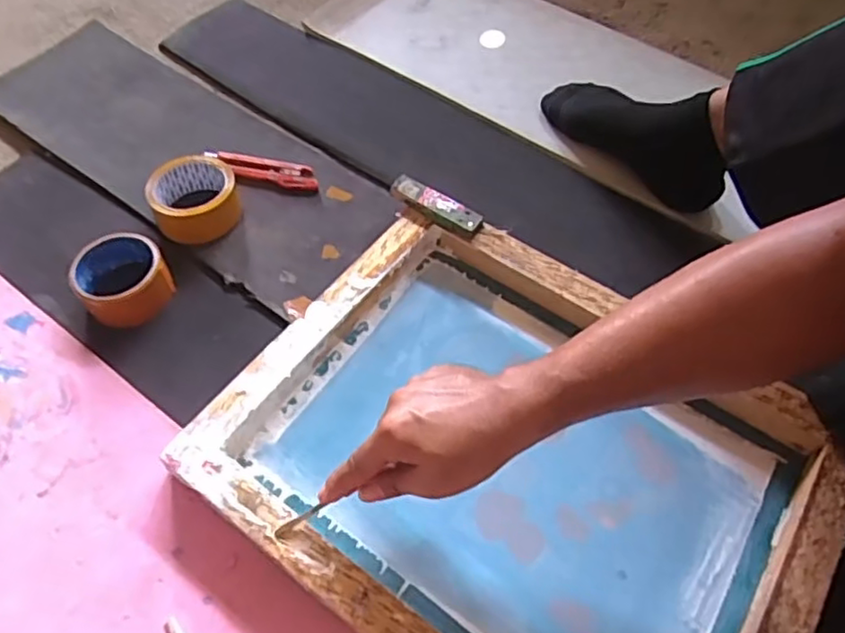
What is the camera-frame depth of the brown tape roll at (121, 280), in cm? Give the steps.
Edge pixels: (74, 293), (160, 250)
Physical span across the line of sight: about 10.1 cm
Span in the image = sqrt((160 - 74)^2 + (293 - 250)^2) = 96 px
Focal length: about 650 px
Depth = focal length * physical span / span in the image = 650 * 10.1 / 96 = 68.4 cm
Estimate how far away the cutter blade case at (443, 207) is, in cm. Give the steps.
Edge pixels: (392, 183), (480, 230)
Physical span across the line of sight: about 10.9 cm
Span in the image = sqrt((480 - 392)^2 + (230 - 183)^2) = 100 px
Depth = focal length * physical span / span in the image = 650 * 10.9 / 100 = 70.8 cm
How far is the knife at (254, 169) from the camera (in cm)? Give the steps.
Edge pixels: (204, 155), (316, 177)
Physical span across the line of sight: about 13.9 cm
Span in the image = sqrt((316 - 204)^2 + (177 - 155)^2) = 114 px
Depth = focal length * physical span / span in the image = 650 * 13.9 / 114 = 79.3 cm
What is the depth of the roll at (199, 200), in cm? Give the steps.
Edge pixels: (146, 201), (240, 201)
Physical span across the line of sight: about 10.8 cm
Span in the image = 240 - 146 = 94 px
Depth = focal length * physical span / span in the image = 650 * 10.8 / 94 = 74.7 cm
